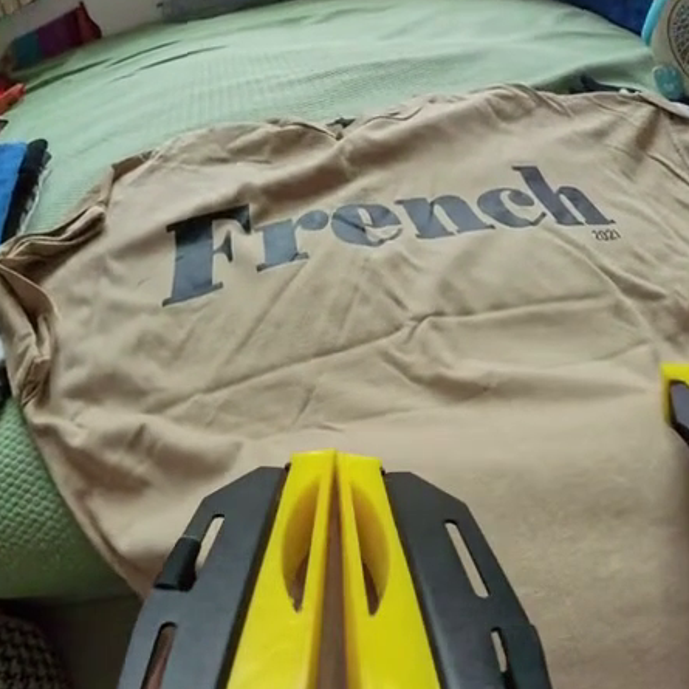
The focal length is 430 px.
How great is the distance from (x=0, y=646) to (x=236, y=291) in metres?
0.562

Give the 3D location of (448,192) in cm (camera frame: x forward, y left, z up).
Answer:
(36.6, -8.5, 13.2)

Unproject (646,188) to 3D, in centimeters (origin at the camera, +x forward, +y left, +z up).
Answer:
(36.7, -28.6, 17.3)

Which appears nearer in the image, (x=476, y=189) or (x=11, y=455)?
(x=11, y=455)

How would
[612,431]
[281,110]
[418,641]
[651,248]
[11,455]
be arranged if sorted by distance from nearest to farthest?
[418,641] < [612,431] < [11,455] < [651,248] < [281,110]

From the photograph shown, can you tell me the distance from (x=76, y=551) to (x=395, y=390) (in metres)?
0.236

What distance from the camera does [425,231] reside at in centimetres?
33.2

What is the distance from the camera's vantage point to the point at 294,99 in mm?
508

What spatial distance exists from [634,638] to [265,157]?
0.453m

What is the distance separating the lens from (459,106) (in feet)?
1.431

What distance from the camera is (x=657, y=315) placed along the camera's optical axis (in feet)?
0.907

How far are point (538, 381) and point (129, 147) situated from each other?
49.5 centimetres

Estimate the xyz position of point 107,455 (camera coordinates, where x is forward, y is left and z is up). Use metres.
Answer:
(0.241, 0.148, -0.061)

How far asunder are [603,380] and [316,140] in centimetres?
33.6

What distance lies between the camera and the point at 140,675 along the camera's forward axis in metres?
0.054

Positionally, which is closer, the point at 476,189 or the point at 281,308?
the point at 281,308

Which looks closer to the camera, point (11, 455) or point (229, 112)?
point (11, 455)

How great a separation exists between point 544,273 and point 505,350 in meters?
0.078

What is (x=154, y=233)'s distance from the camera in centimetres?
35.3

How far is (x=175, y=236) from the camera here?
1.152ft

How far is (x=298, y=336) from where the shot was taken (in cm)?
28.1

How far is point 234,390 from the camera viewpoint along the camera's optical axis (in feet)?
0.869

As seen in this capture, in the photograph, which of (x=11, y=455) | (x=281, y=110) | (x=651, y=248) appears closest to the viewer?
(x=11, y=455)
